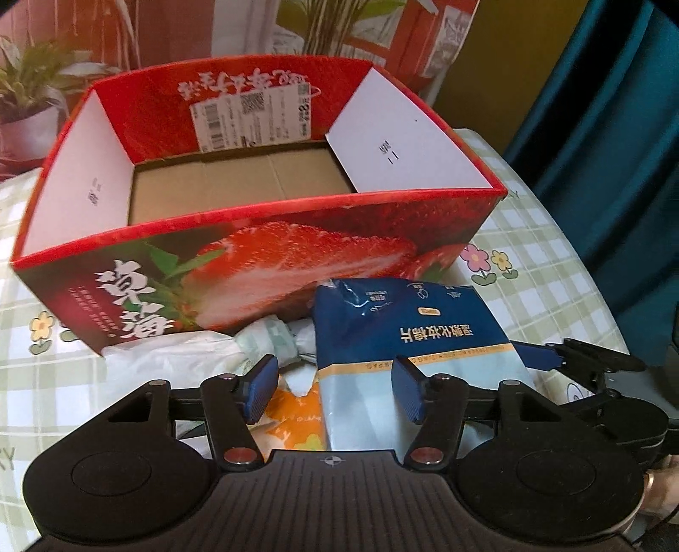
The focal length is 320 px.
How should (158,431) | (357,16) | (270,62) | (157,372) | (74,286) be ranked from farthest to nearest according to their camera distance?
1. (357,16)
2. (270,62)
3. (157,372)
4. (74,286)
5. (158,431)

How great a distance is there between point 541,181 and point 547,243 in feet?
1.053

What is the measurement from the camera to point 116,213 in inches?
9.32

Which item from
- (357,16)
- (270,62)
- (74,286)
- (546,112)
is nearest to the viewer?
(74,286)

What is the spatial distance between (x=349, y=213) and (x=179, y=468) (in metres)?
0.134

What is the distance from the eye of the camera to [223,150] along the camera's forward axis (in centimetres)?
32.6

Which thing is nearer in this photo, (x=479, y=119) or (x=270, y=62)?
(x=270, y=62)

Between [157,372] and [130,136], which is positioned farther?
[130,136]

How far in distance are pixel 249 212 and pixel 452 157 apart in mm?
166

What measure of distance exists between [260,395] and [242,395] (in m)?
0.013

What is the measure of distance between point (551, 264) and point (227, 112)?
17.42 inches

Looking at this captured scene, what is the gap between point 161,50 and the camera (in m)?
0.302

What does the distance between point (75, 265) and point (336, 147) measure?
0.993 ft

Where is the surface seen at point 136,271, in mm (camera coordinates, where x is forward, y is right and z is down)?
(133, -97, -5)

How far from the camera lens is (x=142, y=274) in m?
0.137

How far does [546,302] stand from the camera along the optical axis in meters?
0.311

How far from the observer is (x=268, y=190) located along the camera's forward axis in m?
0.315

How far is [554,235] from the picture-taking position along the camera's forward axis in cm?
39.5

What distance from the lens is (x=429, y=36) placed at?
36.8 centimetres

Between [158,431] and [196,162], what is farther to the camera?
[196,162]

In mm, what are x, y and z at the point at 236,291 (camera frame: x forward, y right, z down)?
(181, -58, 7)

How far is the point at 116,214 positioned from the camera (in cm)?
23.6

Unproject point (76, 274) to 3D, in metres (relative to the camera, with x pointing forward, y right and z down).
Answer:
(0.116, -0.126, -0.003)
